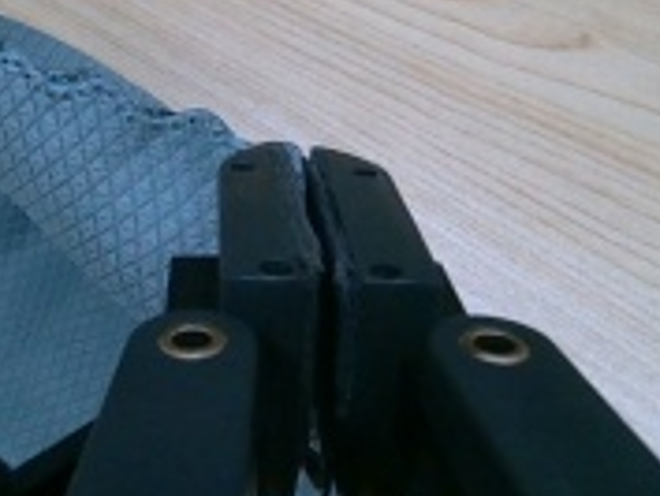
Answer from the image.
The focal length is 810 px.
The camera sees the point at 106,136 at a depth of 4.6in.
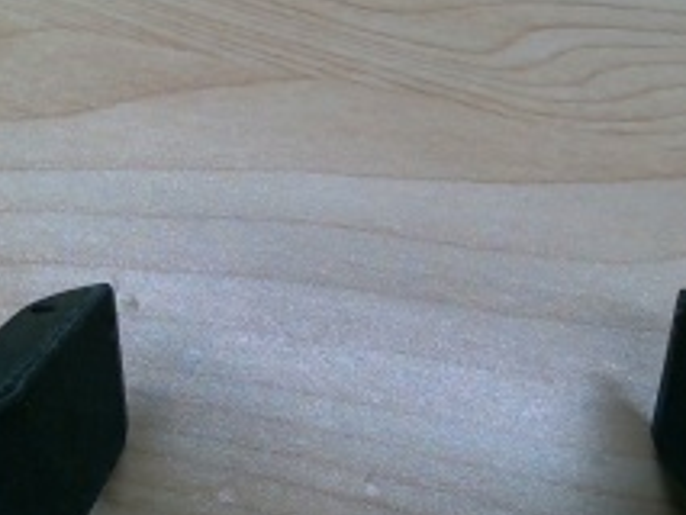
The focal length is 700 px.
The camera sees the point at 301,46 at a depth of 5.5in.
